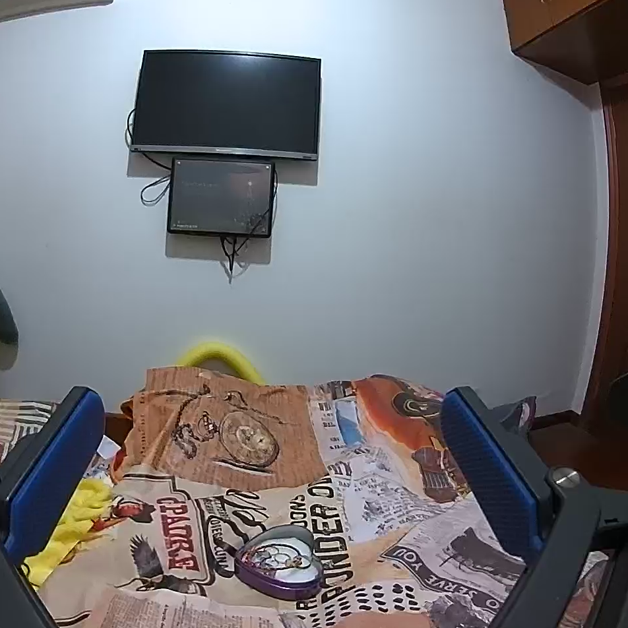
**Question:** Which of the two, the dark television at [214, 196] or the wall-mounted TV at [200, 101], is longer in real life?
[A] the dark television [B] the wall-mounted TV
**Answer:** [B] the wall-mounted TV

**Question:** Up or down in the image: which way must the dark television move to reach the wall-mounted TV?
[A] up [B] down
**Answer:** [A] up

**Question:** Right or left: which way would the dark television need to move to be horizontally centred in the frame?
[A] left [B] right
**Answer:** [B] right

